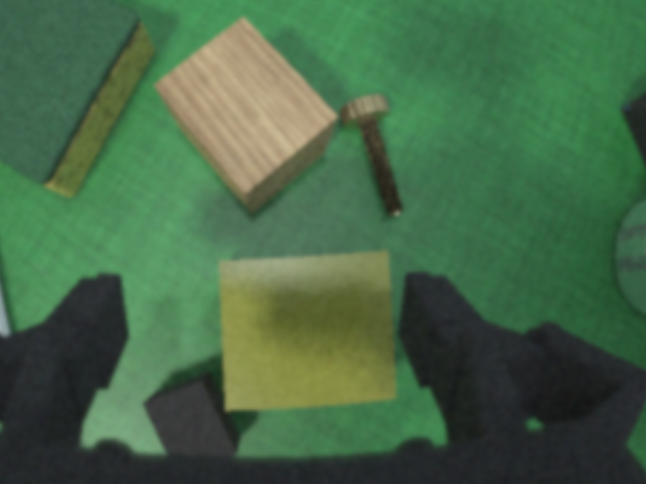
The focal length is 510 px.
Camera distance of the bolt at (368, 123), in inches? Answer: about 7.5 in
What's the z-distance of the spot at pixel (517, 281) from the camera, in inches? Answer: about 8.1 in
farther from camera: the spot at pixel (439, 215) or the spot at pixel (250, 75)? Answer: the spot at pixel (439, 215)
